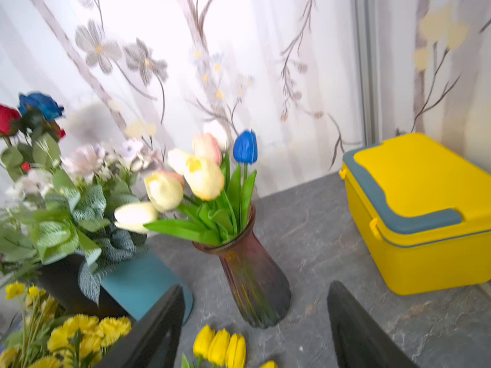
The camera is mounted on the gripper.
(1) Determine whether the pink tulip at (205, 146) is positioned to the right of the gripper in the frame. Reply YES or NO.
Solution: NO
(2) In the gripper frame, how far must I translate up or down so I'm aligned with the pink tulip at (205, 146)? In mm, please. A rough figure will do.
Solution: Up: 6 millimeters
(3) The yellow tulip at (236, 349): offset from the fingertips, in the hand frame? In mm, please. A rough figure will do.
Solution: Left: 27 millimeters, down: 296 millimeters and forward: 124 millimeters
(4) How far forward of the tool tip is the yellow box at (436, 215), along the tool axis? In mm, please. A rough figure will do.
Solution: 155 millimeters
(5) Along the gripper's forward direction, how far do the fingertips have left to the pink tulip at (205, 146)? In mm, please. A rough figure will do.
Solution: 185 millimeters
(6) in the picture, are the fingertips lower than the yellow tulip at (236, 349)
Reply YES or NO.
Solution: NO
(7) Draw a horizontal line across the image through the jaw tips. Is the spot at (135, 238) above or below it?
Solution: Above
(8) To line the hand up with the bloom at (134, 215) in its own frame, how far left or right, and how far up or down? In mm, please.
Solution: Left: 133 millimeters and down: 49 millimeters
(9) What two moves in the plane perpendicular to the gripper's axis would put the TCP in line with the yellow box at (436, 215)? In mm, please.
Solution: Right: 232 millimeters and down: 68 millimeters
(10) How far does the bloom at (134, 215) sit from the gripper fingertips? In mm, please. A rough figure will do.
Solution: 189 millimeters
